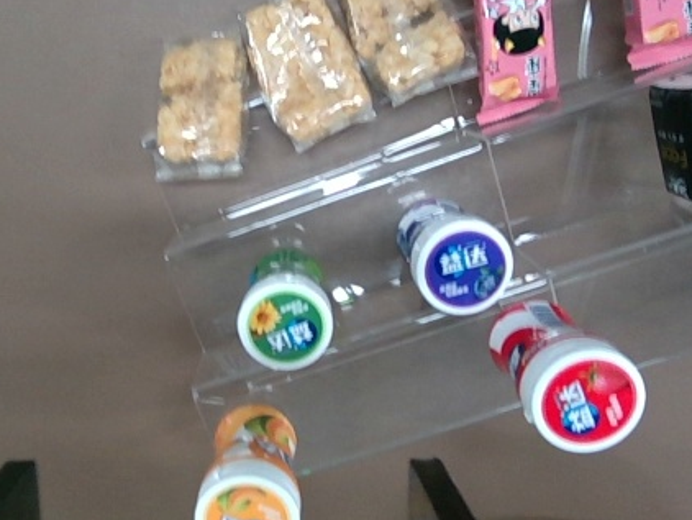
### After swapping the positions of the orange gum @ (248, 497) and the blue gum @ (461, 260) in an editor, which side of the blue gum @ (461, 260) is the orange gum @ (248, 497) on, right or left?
right

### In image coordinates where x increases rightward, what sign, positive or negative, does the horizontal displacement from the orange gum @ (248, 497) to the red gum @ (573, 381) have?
positive

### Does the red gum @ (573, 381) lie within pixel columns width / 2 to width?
yes

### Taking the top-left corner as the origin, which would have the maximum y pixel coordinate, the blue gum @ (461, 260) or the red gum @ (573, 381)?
the red gum

